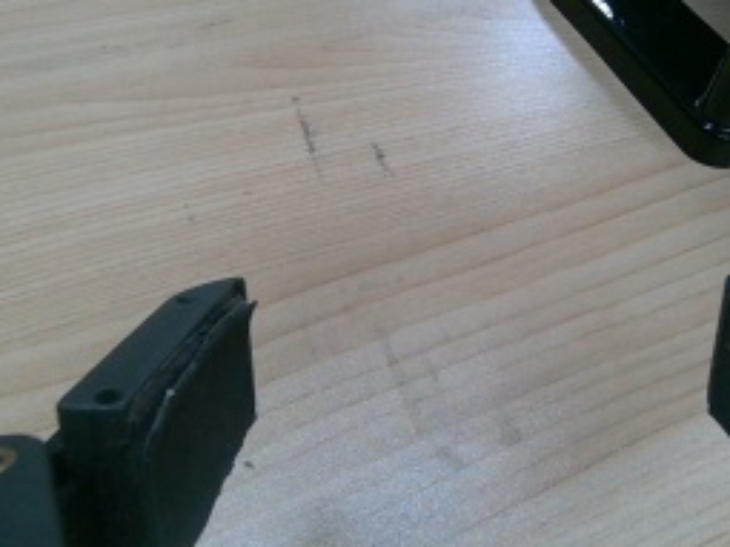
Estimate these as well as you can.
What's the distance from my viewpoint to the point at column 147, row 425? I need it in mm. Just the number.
69

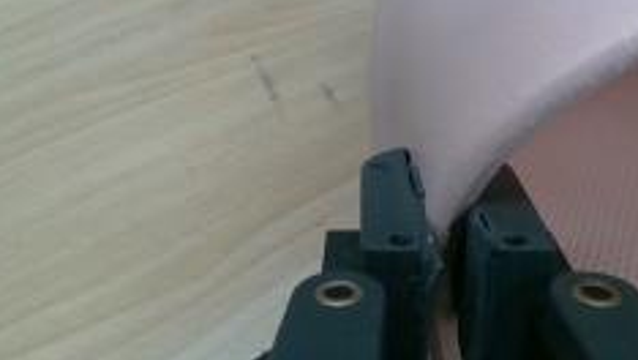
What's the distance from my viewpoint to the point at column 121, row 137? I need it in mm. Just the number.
257

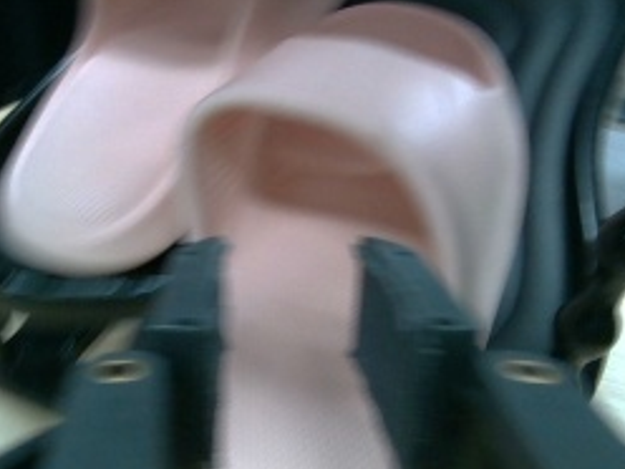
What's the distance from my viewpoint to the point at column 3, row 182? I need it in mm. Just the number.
215

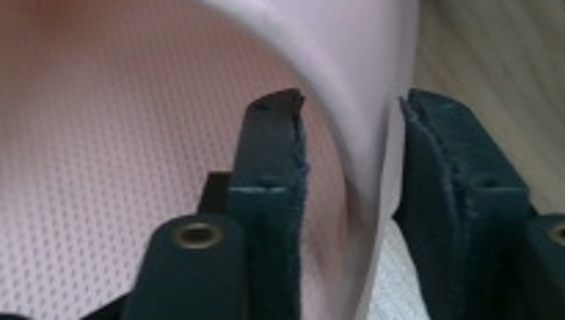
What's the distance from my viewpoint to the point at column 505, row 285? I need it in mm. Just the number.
76

